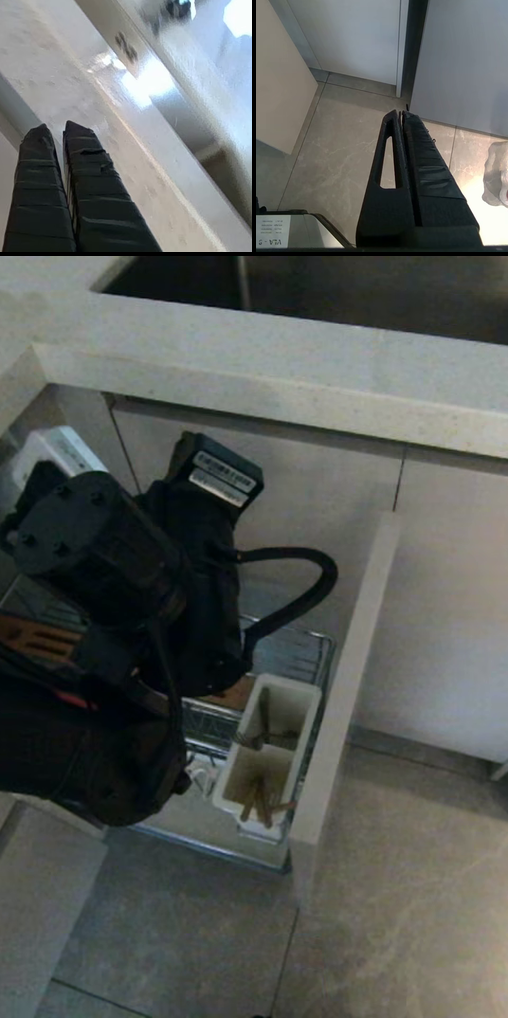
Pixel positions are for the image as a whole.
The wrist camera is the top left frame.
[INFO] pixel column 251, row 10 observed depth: 0.79 m.
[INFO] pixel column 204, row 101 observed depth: 0.83 m.
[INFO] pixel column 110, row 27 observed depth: 0.72 m.
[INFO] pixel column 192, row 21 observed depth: 0.81 m.
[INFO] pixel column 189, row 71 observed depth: 0.82 m.
